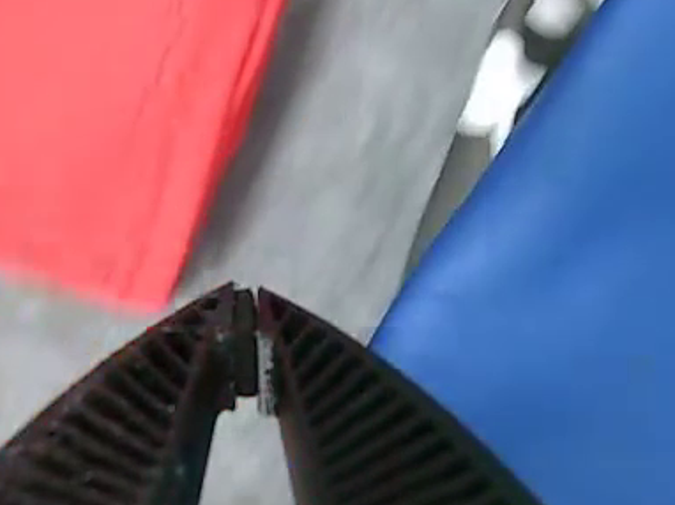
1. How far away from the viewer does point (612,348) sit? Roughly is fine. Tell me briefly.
I'd estimate 206 mm.
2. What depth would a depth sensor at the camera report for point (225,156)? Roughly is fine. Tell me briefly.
About 213 mm from the camera.
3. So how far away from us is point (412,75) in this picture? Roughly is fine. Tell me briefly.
Roughly 212 mm.
